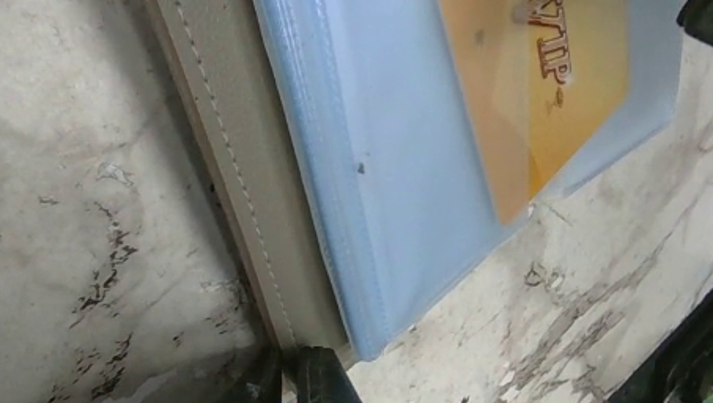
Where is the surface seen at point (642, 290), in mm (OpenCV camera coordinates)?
(128, 40, 309)

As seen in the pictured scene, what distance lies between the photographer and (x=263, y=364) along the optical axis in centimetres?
12.6

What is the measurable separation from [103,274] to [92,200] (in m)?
0.01

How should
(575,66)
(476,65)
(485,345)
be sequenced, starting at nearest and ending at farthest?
1. (476,65)
2. (575,66)
3. (485,345)

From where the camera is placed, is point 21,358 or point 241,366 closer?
point 21,358

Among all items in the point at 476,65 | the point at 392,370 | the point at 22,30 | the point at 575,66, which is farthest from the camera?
the point at 392,370

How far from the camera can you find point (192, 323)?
12.8 cm

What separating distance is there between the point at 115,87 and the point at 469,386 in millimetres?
159

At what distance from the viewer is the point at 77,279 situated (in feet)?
0.35

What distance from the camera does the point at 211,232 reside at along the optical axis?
0.12 m

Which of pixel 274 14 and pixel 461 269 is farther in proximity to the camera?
pixel 461 269

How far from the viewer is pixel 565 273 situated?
0.798ft

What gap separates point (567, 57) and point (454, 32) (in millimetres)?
40

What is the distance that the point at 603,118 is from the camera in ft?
0.58

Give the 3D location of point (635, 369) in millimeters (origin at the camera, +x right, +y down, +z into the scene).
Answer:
(143, 86, 348)

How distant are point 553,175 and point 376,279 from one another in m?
0.06

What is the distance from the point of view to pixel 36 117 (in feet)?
0.32

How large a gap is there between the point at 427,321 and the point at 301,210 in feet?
0.25

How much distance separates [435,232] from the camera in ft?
0.48

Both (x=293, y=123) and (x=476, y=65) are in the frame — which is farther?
(x=476, y=65)

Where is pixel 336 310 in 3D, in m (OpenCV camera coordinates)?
(-0.004, 0.023, 0.142)

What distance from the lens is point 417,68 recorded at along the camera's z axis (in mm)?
129

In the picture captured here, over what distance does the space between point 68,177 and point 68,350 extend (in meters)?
0.03
